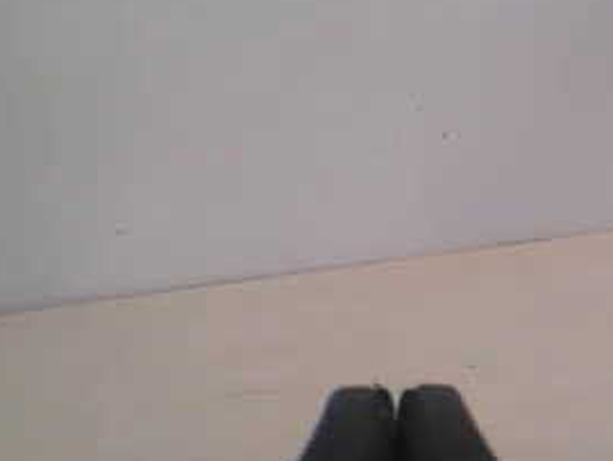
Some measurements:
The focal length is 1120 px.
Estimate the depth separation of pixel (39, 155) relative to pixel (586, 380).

12.6 cm

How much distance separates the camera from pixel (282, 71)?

66.3 cm

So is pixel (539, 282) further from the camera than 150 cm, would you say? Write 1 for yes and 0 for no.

0

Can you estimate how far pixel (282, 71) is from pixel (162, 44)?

7.2 cm

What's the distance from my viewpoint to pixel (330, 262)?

72.1 cm

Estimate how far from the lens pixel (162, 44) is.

65.4 cm

